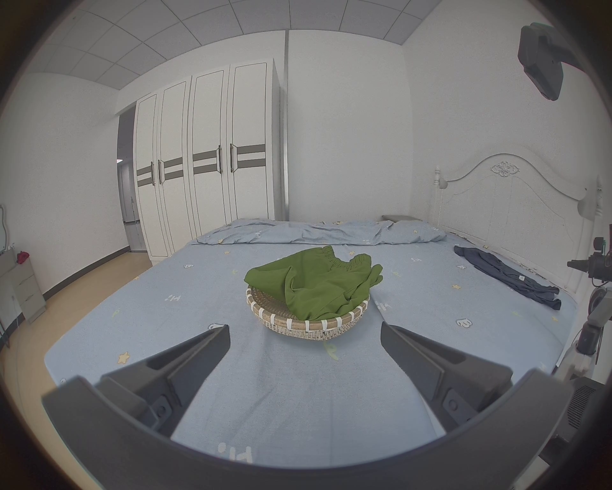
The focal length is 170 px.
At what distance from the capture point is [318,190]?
6.005 ft

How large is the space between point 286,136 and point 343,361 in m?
1.970

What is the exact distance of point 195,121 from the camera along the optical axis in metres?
1.089

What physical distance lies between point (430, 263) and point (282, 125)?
6.107 feet

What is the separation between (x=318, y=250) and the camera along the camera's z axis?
45.6cm

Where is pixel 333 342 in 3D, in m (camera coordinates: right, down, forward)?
(0.055, 0.194, 0.299)

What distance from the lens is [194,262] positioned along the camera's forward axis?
66.4 cm

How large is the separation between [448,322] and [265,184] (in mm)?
1400

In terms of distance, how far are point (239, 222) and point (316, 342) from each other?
42.08 inches

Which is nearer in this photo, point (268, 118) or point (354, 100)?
point (268, 118)

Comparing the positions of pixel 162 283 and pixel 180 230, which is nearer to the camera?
pixel 162 283

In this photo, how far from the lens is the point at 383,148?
65.66 inches

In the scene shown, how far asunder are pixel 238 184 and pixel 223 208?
258 millimetres

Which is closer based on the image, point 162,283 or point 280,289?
point 280,289

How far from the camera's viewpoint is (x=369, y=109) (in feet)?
4.970

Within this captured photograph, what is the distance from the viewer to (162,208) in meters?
1.336

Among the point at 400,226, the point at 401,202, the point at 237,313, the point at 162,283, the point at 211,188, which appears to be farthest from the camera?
the point at 401,202

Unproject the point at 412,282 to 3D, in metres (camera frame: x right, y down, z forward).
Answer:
(0.365, 0.126, 0.499)

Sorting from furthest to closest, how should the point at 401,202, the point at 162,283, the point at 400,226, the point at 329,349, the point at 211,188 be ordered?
the point at 401,202
the point at 211,188
the point at 400,226
the point at 162,283
the point at 329,349

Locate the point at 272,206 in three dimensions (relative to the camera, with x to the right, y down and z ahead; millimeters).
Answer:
(-280, -330, 1371)

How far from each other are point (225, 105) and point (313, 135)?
0.956m

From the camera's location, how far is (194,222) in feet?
4.593

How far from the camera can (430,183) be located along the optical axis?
4.640 feet
